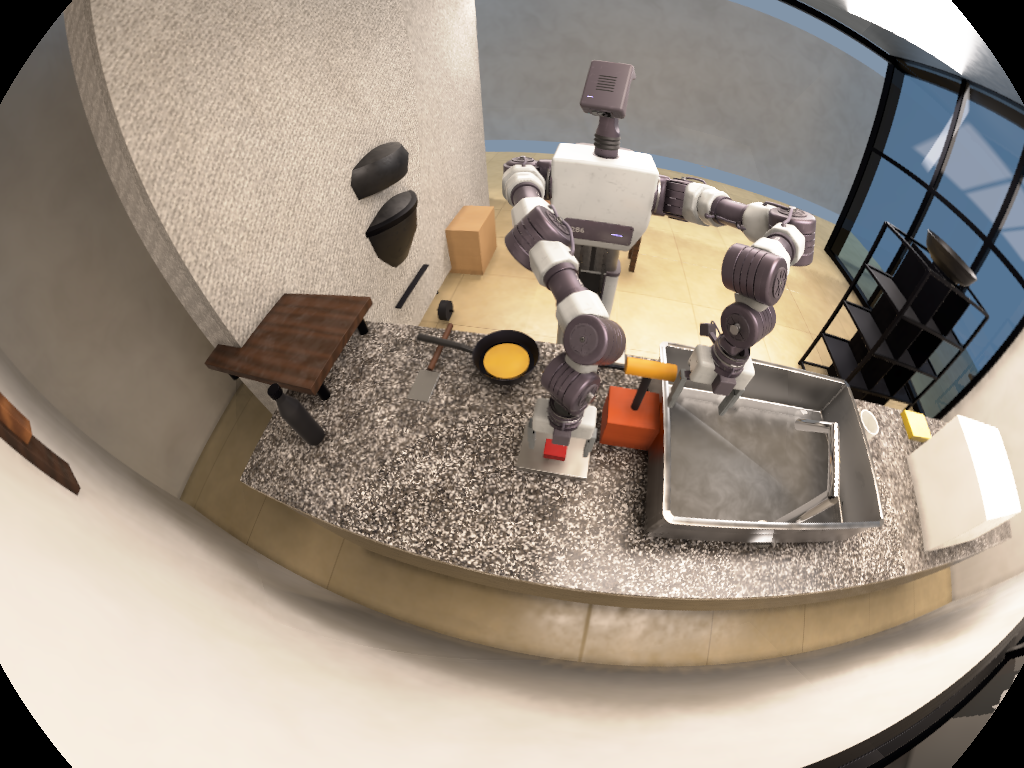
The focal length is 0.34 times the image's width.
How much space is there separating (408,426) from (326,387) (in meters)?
0.28

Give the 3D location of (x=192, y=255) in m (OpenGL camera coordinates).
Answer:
(-0.890, 0.358, -0.645)

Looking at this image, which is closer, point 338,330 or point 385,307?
point 338,330

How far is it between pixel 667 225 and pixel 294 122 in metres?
3.44

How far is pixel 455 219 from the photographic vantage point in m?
2.48

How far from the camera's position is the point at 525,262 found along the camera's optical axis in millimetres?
580

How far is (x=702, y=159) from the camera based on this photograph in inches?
183.95

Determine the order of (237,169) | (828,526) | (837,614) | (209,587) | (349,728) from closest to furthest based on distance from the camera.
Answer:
(349,728) → (209,587) → (828,526) → (237,169) → (837,614)

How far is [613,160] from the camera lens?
2.302ft

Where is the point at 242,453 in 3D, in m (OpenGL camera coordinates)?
(-1.726, -0.445, -1.762)

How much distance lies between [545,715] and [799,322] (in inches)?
129.04

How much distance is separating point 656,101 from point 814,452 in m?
6.08

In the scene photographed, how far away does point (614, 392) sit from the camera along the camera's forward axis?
771 mm

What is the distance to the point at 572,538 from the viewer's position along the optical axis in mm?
676

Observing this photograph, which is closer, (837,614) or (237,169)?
(237,169)

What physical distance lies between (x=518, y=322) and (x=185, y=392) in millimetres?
2342

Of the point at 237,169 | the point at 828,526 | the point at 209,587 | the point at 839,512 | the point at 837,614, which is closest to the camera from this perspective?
the point at 209,587

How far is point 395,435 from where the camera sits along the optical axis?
0.84 m

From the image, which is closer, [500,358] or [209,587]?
[209,587]

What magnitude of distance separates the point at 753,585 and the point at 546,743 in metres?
0.56

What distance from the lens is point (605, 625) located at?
122.8cm

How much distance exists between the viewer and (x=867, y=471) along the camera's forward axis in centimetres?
54.6

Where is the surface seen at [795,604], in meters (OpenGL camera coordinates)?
(1.367, -1.063, -1.062)
